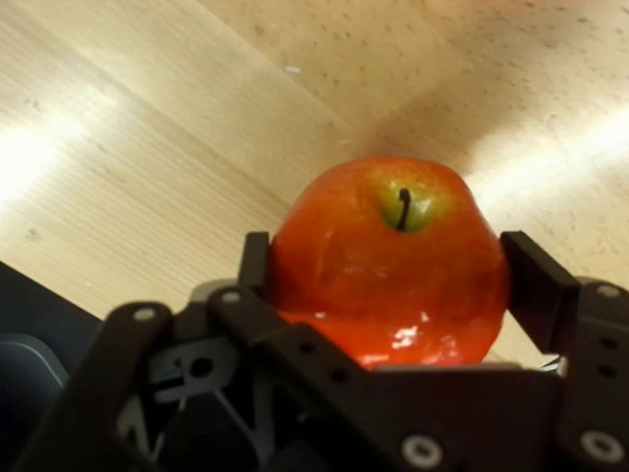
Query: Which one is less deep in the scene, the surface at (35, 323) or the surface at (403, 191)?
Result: The surface at (403, 191) is nearer the lens.
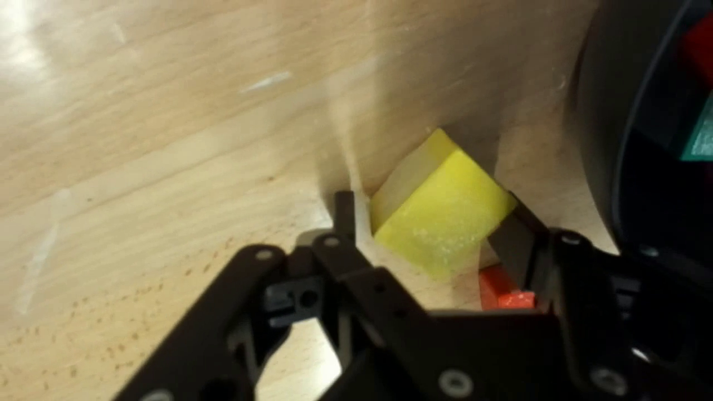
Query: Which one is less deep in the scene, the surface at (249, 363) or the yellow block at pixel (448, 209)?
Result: The surface at (249, 363) is nearer the lens.
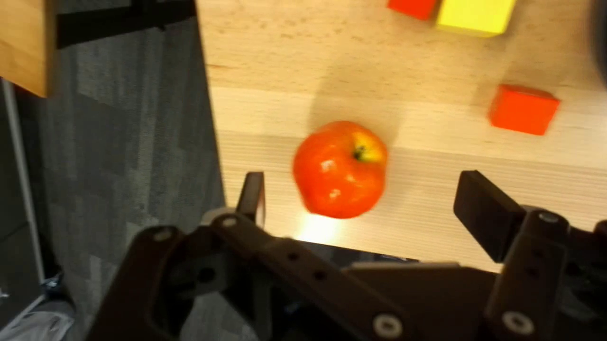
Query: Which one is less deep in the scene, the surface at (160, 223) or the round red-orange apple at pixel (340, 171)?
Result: The round red-orange apple at pixel (340, 171) is nearer the lens.
